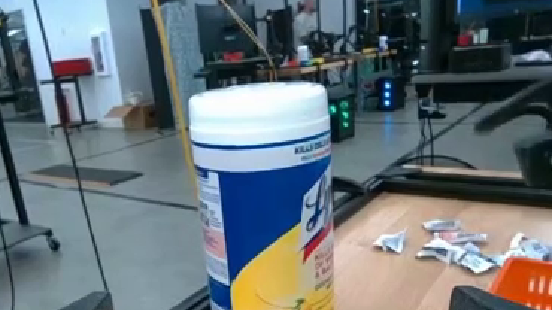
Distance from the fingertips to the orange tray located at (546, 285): 375 mm.
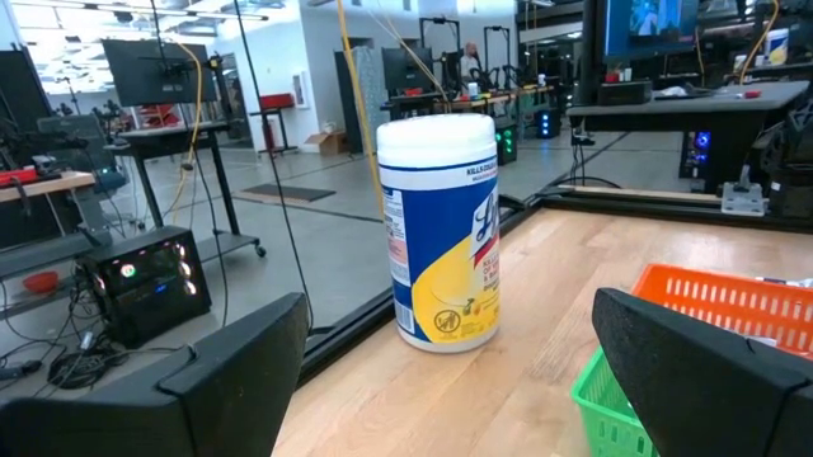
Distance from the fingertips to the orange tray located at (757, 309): 386 mm.
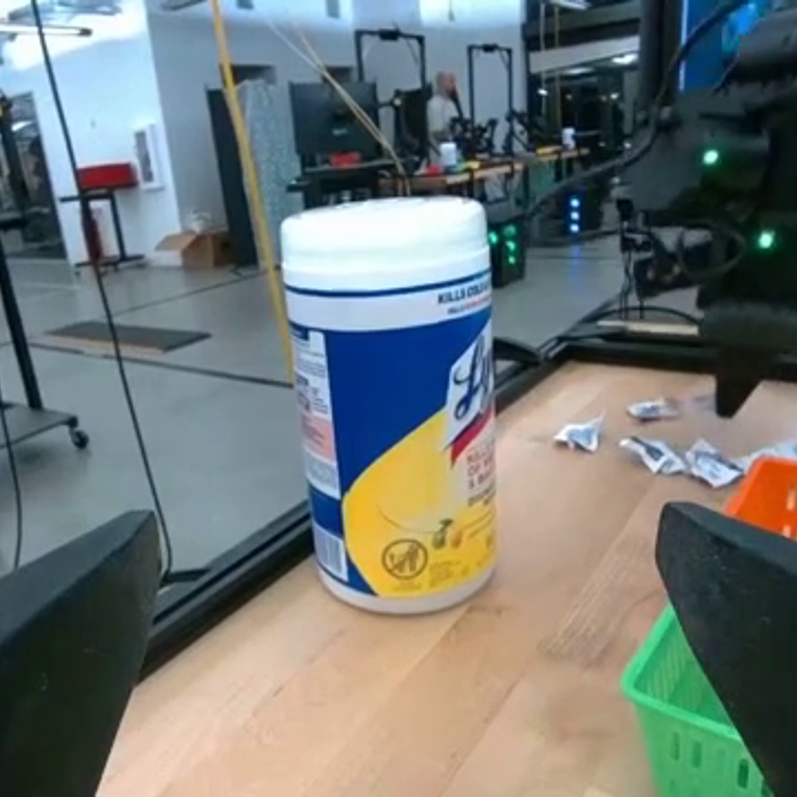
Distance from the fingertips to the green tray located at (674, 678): 230 mm.
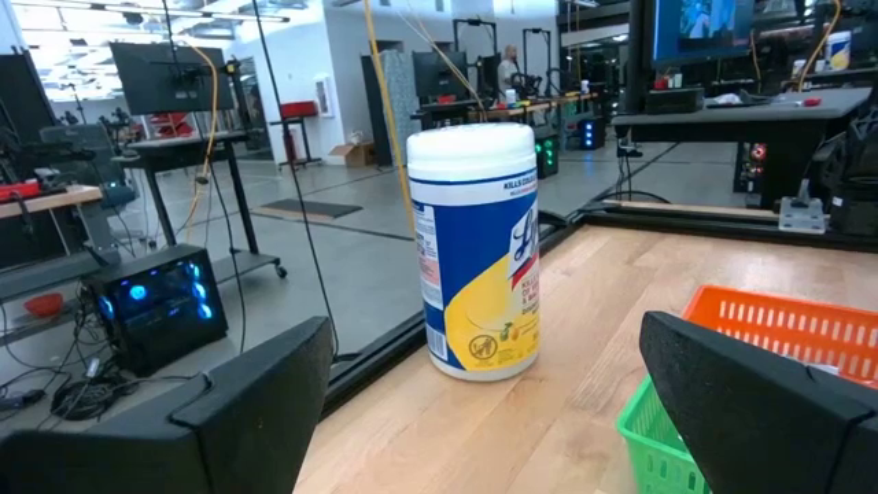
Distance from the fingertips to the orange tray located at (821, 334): 386 mm.
